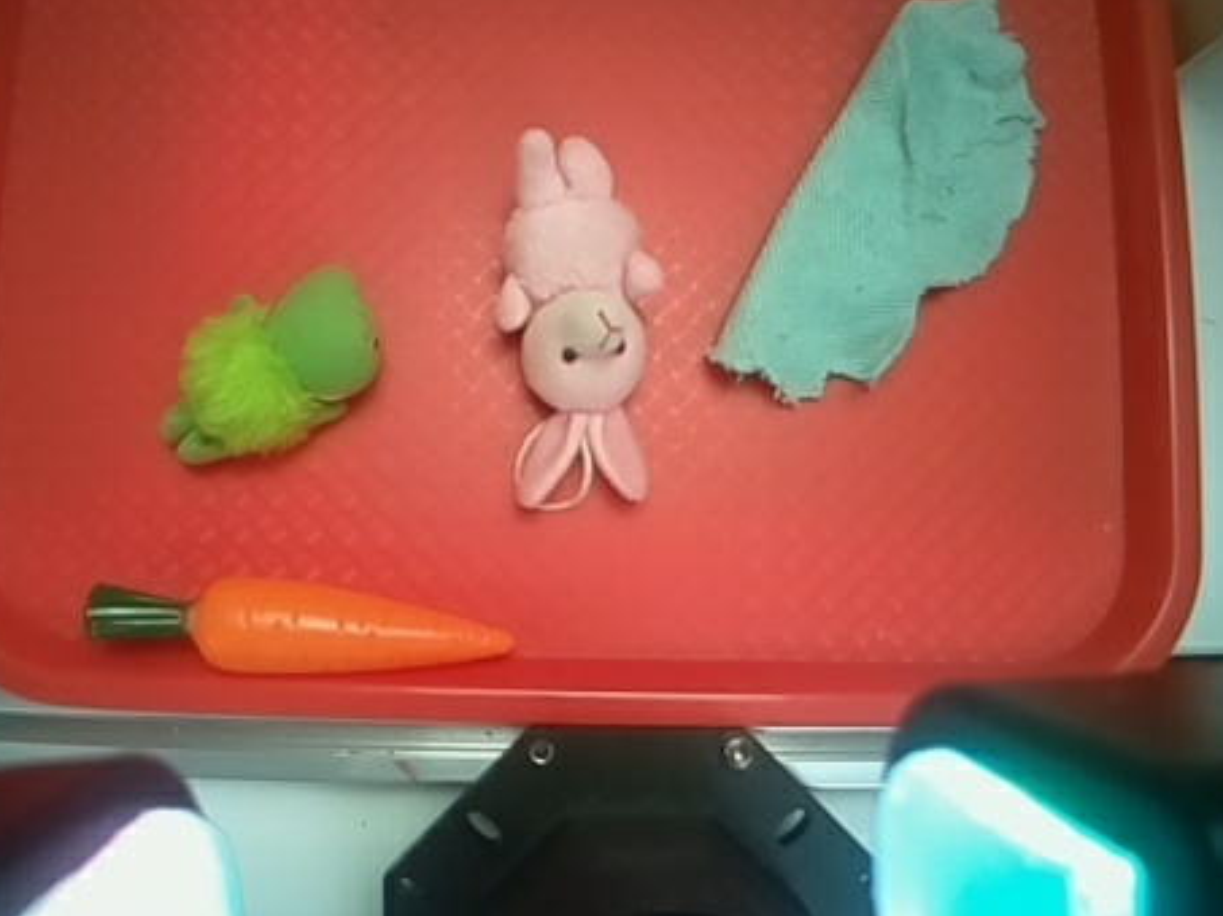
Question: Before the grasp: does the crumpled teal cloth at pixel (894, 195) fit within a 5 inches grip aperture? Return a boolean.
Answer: True

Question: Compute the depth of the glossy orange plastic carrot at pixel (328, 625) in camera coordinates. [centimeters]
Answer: 25.6 centimeters

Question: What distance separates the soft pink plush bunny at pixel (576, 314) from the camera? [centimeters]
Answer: 25.1 centimeters

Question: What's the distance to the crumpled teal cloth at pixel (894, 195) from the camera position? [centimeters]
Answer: 28.0 centimeters

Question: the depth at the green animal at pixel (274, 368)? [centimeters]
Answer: 25.3 centimeters

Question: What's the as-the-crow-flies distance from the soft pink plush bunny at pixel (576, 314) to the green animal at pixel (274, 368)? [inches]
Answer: 3.4 inches

